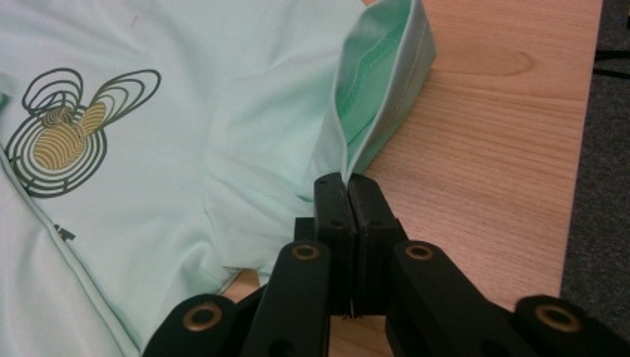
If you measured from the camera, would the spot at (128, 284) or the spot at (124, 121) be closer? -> The spot at (128, 284).
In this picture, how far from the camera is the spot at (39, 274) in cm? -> Around 13 cm.
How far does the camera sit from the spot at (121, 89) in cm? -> Around 15 cm.
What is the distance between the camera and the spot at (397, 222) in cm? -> Around 8 cm.
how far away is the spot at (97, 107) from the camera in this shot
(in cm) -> Around 15 cm.
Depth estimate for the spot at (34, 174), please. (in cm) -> Around 14 cm.
